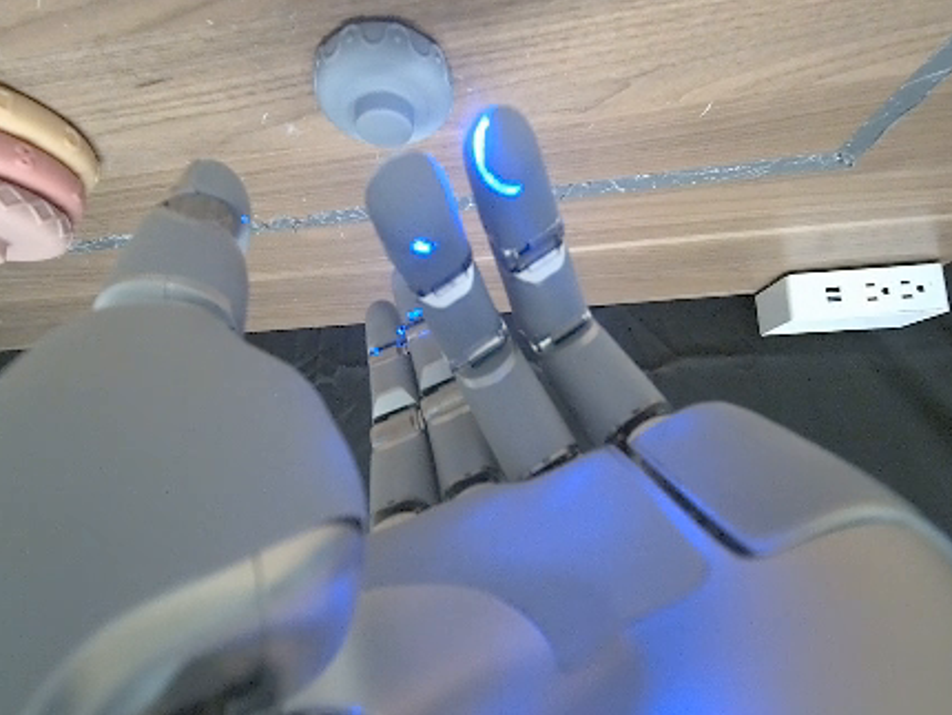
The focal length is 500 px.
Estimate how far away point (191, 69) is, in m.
0.214
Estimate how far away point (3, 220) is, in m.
0.224
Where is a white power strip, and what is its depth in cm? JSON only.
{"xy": [873, 297], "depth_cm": 47.6}
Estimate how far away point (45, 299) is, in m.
0.483
